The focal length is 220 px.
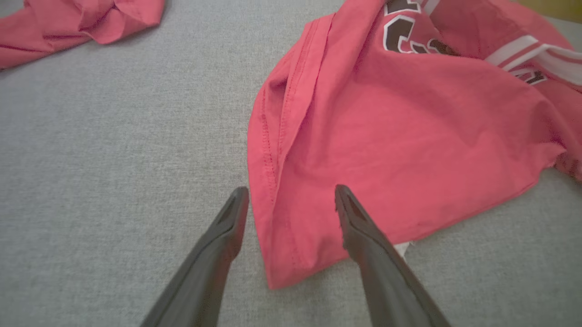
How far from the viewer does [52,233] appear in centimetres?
11.8

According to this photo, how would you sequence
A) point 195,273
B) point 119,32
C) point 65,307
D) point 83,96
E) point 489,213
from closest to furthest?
point 195,273
point 65,307
point 489,213
point 83,96
point 119,32

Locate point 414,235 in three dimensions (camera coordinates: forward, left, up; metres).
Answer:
(0.123, -0.069, -0.035)

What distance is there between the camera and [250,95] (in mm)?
171

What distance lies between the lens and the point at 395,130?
160 mm

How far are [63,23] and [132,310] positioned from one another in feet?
0.87

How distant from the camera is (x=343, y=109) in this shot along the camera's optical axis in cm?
16.4

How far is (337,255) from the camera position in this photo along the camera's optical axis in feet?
0.39

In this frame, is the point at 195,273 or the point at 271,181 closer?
the point at 195,273

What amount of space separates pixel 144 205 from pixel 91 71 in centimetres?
14.7

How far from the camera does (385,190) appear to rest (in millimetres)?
138

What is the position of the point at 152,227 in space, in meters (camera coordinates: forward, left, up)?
(0.124, 0.078, -0.031)

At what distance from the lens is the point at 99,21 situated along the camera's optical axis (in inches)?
8.07

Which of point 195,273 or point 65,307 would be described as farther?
point 65,307

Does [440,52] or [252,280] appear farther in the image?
[440,52]

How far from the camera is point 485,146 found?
15.5cm

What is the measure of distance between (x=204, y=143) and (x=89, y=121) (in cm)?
8.9

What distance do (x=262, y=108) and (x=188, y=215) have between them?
0.09m

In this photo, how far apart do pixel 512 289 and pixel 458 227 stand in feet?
0.15

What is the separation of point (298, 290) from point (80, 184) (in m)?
0.15

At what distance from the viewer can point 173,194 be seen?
0.13m

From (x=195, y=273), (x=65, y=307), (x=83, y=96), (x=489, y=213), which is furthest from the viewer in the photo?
(x=83, y=96)

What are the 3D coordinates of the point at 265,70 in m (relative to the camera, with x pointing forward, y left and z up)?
(0.186, 0.021, 0.087)
